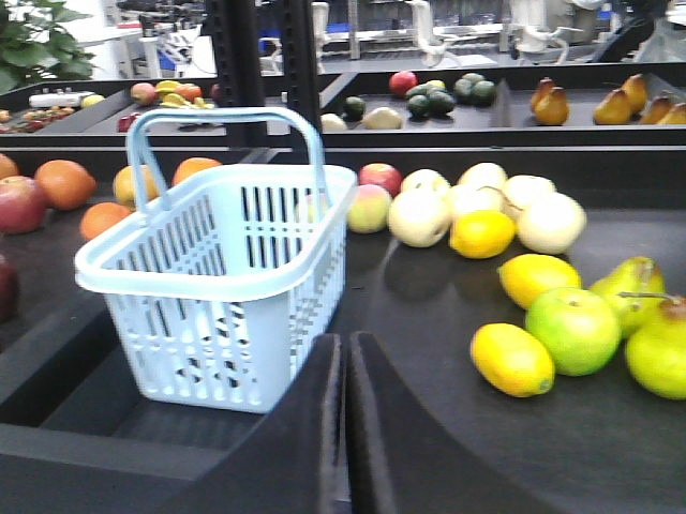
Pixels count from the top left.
Against the orange at <68, 184>, is the basket at <232, 345> positioned right or left in this shot?
A: left B: right
Answer:
B
quick one: does the red apple at <23, 197> move right or left to get to the lemon at <508, 356>?
A: left B: right
Answer:
B
Does the orange at <68, 184> have a width larger than 16 cm?
A: Yes B: No
Answer:
B
From this view, does the lemon at <508, 356> appear narrower than 17 cm?
A: No B: Yes
Answer:
B
i need to know: does the red apple at <23, 197> go farther from the camera or closer to the camera when it's moved to the lemon at <508, 356>?
A: closer B: farther
Answer:
A
